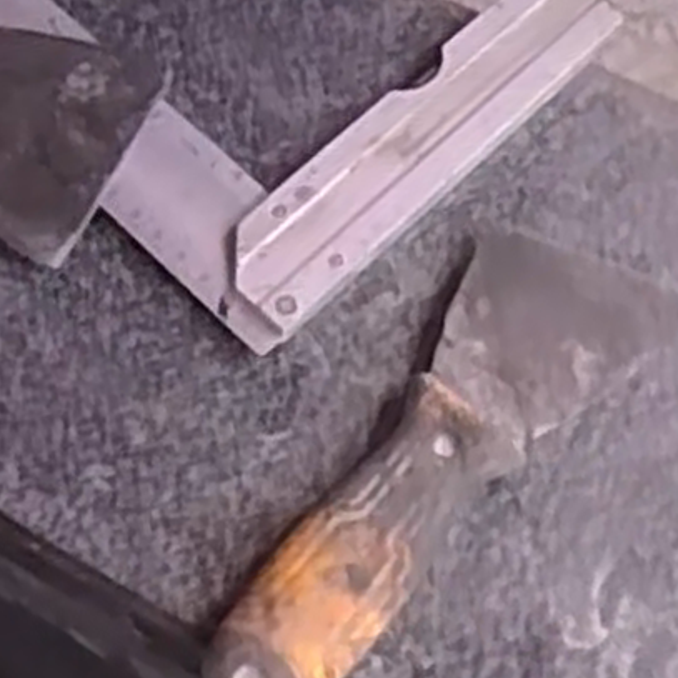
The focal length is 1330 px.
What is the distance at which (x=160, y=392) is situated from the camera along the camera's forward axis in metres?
0.382

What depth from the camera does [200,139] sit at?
1.345 feet

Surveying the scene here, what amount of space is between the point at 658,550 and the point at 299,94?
17.4 centimetres

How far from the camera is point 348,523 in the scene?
1.158ft

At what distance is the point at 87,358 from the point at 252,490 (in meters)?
0.061

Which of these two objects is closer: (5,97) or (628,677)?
(628,677)

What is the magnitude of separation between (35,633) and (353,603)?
112.4 centimetres

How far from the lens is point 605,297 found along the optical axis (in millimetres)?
398

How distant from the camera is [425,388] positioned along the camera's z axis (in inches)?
14.71

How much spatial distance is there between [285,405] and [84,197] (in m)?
0.087

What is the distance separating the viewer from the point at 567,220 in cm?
41.4

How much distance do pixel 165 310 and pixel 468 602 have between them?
0.387 feet

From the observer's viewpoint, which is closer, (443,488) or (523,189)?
(443,488)

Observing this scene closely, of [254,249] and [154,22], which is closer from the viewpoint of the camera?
[254,249]

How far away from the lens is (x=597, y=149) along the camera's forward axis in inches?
16.82

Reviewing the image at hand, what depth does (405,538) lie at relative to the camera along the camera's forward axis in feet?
1.162

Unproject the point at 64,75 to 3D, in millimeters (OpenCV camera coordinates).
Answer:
(-85, -82, 405)

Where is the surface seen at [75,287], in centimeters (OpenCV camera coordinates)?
(-7.8, -1.5, 39.1)

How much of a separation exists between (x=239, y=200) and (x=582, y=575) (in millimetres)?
143

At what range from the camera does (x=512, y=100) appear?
0.417 m

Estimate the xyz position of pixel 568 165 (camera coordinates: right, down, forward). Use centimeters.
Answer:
(7.2, -5.5, 42.4)
